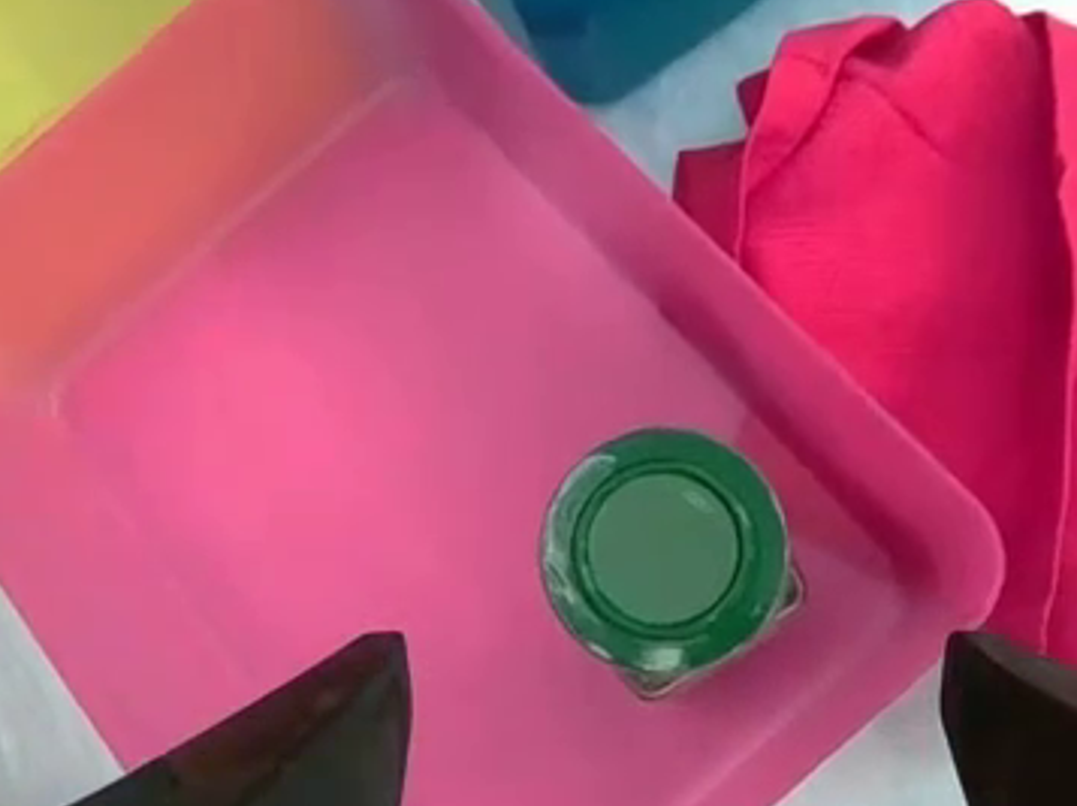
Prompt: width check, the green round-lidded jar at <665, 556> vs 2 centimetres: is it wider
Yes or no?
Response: yes

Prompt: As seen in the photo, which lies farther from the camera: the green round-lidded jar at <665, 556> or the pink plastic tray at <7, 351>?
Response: pink plastic tray

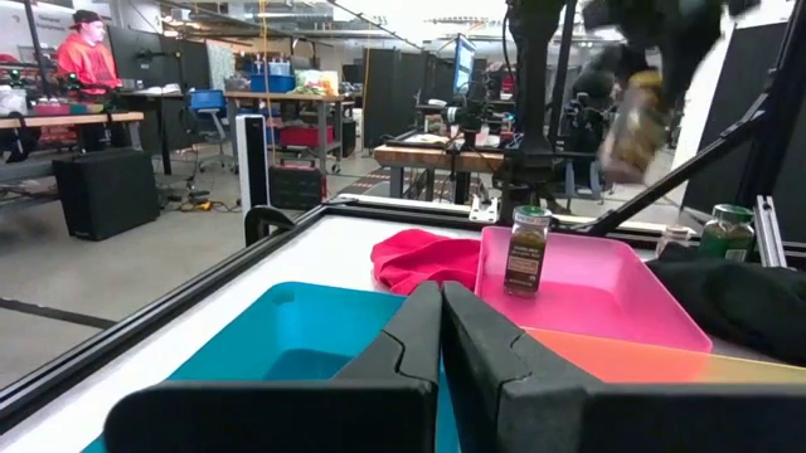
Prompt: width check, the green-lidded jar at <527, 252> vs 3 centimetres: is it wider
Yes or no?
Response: yes

